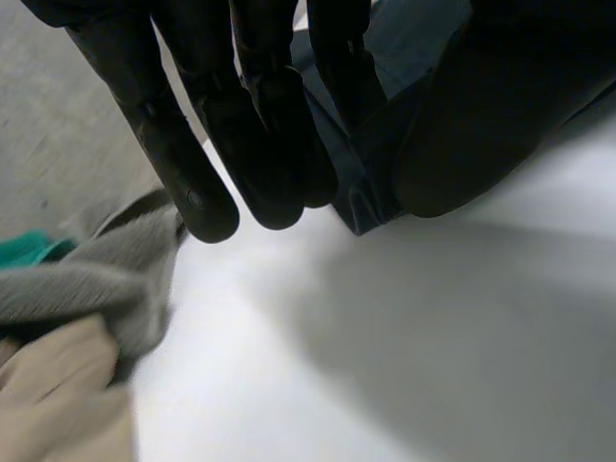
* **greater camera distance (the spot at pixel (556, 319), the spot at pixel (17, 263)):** the spot at pixel (17, 263)
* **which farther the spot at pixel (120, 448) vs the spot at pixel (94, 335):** the spot at pixel (94, 335)
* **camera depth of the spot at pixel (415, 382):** 12.2 cm
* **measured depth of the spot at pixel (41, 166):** 49.5 cm
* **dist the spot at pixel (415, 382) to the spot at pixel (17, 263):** 34.5 cm
